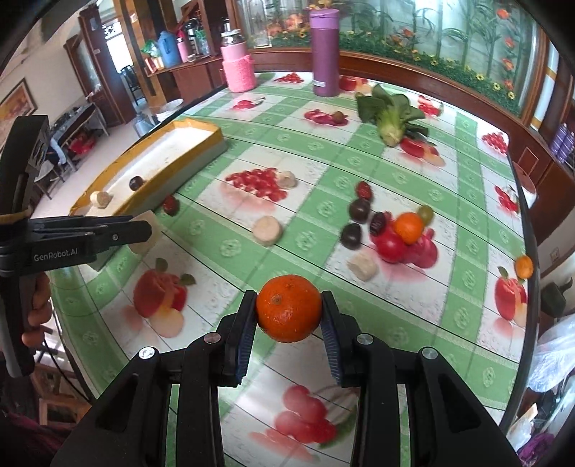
Advising a photographer using on-camera flash on two matching objects: which risks being overexposed, the orange at (288,304) or the dark fruit at (350,237)?
Answer:
the orange
Flicking between left and right images of a stereo camera here, which would appear to jump less: the dark fruit at (350,237) or the orange at (288,304)?
Answer:
the dark fruit
